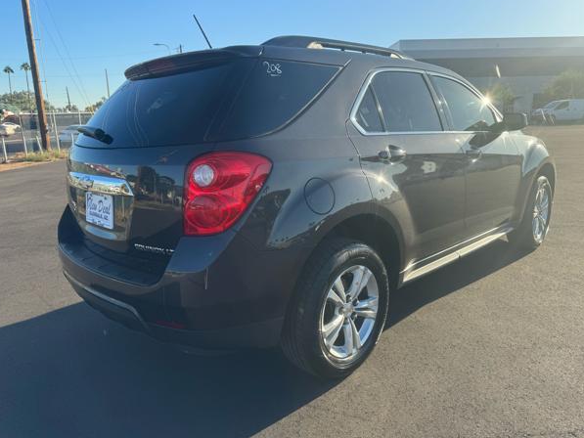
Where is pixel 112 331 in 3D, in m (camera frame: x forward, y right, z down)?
(3.53, -1.34, 0.84)

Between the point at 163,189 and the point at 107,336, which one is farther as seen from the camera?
the point at 107,336

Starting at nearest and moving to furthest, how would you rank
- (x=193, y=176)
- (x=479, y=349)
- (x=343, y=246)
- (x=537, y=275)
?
(x=193, y=176)
(x=343, y=246)
(x=479, y=349)
(x=537, y=275)

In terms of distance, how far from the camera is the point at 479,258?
4.93 m

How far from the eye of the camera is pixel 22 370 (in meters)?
3.04

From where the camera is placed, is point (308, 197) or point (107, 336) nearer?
point (308, 197)

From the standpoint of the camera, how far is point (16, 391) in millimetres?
2814

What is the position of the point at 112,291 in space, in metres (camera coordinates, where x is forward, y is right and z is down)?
(2.49, -0.95, 0.38)

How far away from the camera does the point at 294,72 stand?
2.64 m

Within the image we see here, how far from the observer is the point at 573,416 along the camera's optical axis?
7.94ft

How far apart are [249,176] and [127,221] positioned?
76 centimetres

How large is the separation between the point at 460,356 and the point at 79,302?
3108mm

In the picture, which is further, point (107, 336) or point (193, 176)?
point (107, 336)

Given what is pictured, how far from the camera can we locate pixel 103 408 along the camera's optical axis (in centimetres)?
262

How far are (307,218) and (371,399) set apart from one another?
1.11m

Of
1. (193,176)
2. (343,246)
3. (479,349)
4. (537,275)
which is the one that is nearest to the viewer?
(193,176)

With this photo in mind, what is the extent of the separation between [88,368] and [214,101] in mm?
1911

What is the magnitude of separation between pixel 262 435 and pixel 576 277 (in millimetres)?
3426

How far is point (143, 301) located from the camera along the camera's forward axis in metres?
2.32

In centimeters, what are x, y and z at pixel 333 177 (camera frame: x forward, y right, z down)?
(254, 22, -22)

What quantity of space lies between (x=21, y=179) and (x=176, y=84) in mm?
12339

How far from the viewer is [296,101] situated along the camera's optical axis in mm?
2578

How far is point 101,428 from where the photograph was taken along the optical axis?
245cm
